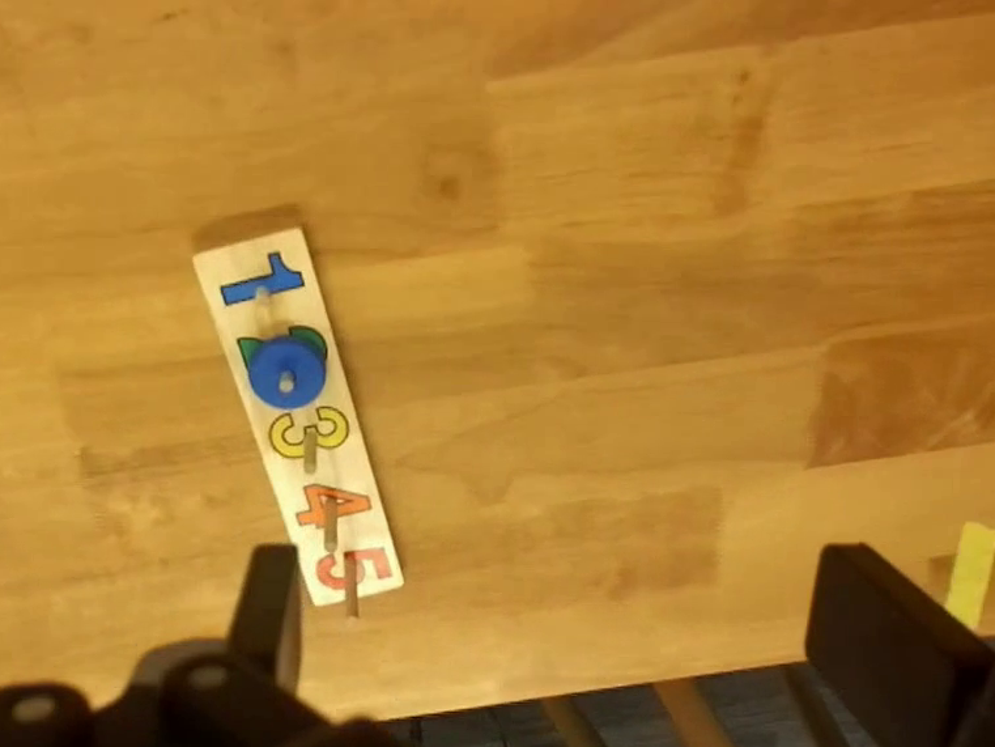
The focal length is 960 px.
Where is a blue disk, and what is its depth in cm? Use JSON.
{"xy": [286, 365], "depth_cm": 46.7}
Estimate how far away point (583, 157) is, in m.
0.45
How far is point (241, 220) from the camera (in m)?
0.45
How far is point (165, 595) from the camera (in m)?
0.56
